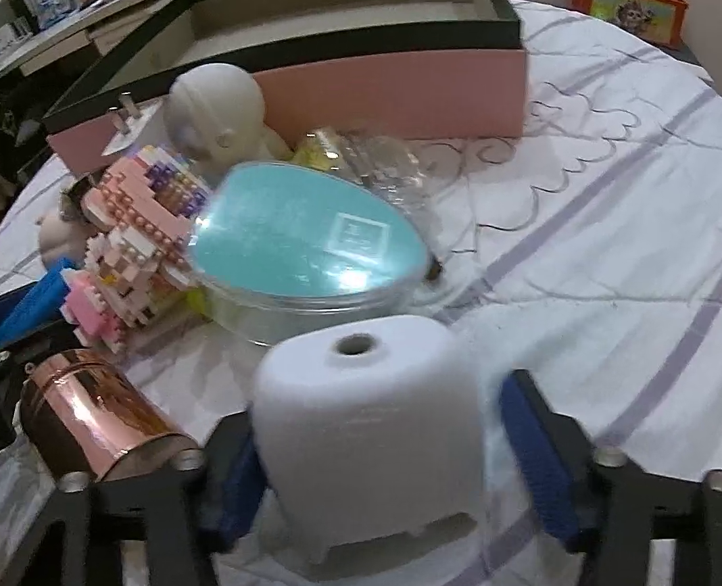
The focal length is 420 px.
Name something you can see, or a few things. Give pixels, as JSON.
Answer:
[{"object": "teal-lidded clear case", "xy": [309, 236]}]

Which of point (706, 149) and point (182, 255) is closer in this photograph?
point (182, 255)

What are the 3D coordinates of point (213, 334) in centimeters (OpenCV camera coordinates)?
(-5.5, 1.5, 14.7)

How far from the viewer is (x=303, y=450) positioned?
7.9 cm

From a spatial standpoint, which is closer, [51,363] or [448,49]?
[51,363]

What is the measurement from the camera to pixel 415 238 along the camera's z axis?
12.1 centimetres

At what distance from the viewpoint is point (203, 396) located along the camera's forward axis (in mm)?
133

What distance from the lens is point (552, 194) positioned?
0.153 meters

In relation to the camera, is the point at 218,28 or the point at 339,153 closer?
the point at 339,153

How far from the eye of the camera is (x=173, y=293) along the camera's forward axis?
14.9cm

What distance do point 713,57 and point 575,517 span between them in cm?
161.6

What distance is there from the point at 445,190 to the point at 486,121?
4.4cm

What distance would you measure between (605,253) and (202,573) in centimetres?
15.1

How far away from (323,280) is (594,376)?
8.5cm

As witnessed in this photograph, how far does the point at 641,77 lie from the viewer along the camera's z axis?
19.2 centimetres

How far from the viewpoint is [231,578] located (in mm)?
97

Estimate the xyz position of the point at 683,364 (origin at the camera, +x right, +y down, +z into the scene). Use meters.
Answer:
(0.102, 0.025, 0.103)

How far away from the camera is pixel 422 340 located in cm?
8.6
